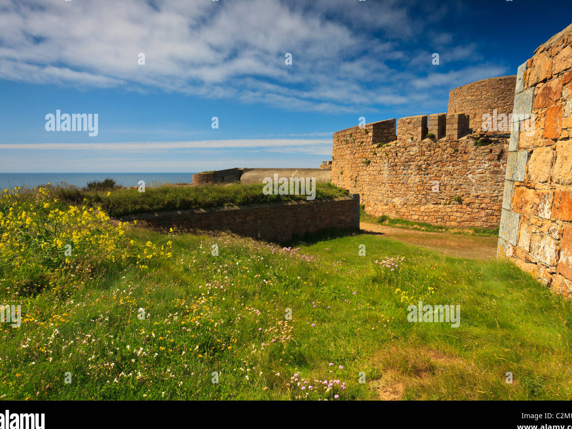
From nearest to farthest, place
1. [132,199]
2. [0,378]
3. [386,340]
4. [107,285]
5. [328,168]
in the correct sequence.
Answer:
1. [0,378]
2. [386,340]
3. [107,285]
4. [132,199]
5. [328,168]

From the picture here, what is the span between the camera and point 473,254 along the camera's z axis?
9.74 metres

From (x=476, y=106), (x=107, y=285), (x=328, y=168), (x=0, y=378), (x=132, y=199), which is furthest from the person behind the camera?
(x=328, y=168)

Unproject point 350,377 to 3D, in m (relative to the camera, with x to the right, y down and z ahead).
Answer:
(0.63, 1.60, 2.78)

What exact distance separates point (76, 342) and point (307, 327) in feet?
8.41

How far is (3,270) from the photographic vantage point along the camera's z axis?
3.97 m

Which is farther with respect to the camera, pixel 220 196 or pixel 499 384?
pixel 220 196

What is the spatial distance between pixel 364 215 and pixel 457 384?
15.7m

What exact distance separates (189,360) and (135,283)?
6.38 feet

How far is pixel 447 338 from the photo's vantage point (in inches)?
127

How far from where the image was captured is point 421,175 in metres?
14.7

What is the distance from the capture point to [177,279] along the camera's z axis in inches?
187

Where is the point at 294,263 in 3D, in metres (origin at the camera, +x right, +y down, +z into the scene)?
(0.19, 1.10, 6.38)

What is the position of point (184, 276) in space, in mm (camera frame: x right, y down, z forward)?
(-1753, 1071, 4884)

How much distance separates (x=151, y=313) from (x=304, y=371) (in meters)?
1.99

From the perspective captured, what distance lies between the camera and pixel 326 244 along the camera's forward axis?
10.8 meters

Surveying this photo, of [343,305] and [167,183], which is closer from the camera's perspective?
[343,305]

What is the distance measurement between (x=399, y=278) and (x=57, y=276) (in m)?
5.35

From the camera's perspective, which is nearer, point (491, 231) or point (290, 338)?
point (290, 338)

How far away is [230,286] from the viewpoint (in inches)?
186

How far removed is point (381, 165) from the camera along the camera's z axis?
16.4m

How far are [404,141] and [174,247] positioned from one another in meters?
13.4

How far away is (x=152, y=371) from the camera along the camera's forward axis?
2.57m
